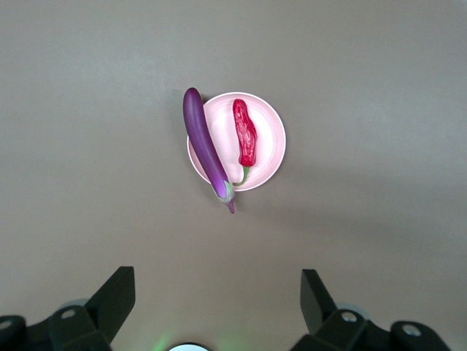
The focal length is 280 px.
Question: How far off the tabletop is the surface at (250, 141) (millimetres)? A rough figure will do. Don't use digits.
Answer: thirty-four millimetres

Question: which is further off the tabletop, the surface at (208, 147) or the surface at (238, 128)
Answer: the surface at (208, 147)

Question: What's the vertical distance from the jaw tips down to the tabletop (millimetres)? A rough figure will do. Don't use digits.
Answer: four hundred fifty millimetres

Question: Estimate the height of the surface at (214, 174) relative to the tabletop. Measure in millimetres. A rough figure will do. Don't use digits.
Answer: fifty-seven millimetres

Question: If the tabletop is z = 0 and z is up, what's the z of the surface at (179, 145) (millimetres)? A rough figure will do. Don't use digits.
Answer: zero millimetres

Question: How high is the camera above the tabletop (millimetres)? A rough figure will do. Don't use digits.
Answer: five hundred ninety-nine millimetres

